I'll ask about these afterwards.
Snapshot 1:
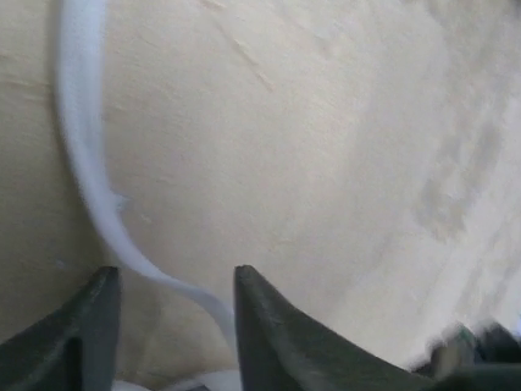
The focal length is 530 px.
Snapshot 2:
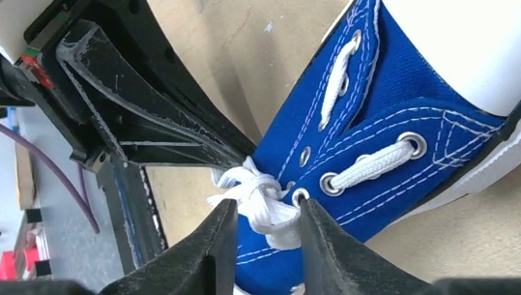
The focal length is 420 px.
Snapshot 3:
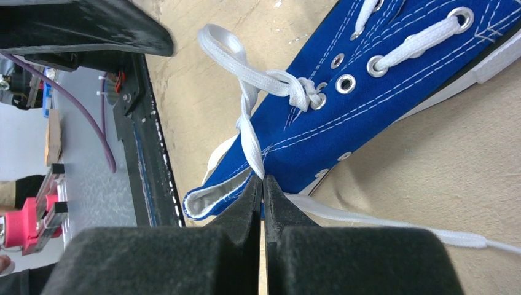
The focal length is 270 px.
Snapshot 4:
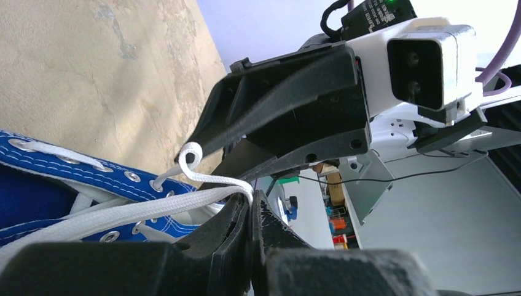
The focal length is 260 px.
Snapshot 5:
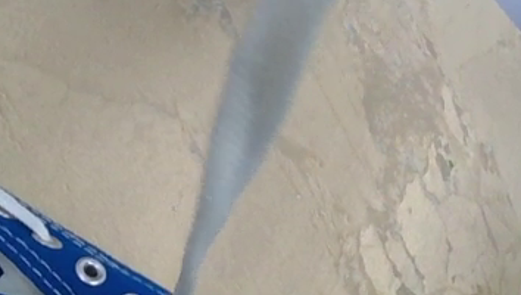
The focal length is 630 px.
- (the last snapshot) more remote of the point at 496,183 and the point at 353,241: The point at 496,183.
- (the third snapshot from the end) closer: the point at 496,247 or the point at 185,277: The point at 185,277.
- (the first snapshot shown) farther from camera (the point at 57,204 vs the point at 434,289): The point at 434,289.
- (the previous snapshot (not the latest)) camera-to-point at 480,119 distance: 39 cm.
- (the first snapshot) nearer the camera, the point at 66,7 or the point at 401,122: The point at 66,7.
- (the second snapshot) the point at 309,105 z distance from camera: 19 cm.
